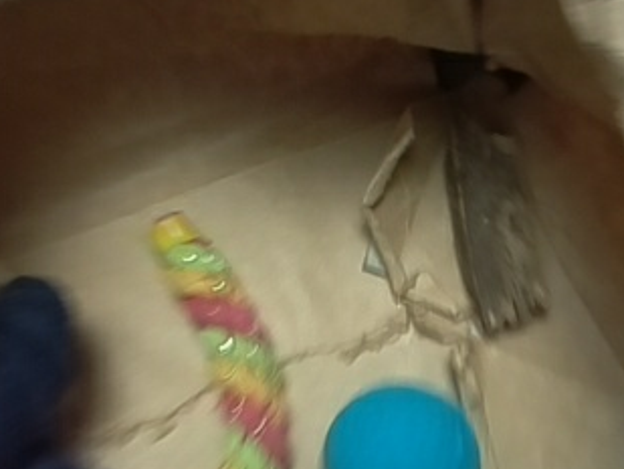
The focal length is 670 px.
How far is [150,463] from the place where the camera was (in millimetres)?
183

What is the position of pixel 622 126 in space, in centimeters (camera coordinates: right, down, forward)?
(5.9, -2.1, 12.4)

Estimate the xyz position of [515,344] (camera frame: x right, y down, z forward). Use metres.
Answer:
(0.061, 0.033, 0.195)

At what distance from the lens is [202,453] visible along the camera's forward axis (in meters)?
0.18

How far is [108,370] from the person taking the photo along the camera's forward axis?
193mm

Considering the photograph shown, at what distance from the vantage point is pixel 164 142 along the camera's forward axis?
0.690ft

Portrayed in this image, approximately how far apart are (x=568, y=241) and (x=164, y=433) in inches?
5.21

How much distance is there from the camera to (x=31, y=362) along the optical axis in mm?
160

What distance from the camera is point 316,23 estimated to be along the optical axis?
6.37 inches

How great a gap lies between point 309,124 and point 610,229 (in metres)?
0.10

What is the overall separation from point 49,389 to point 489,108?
0.15m

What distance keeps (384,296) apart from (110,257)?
84mm

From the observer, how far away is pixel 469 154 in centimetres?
20.2

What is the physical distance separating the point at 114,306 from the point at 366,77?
104mm

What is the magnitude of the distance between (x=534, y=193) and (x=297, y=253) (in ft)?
0.24

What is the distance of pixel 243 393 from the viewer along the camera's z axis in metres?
0.18

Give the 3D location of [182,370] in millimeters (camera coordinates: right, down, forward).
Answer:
(-38, 39, 193)

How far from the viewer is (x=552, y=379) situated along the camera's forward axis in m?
0.19
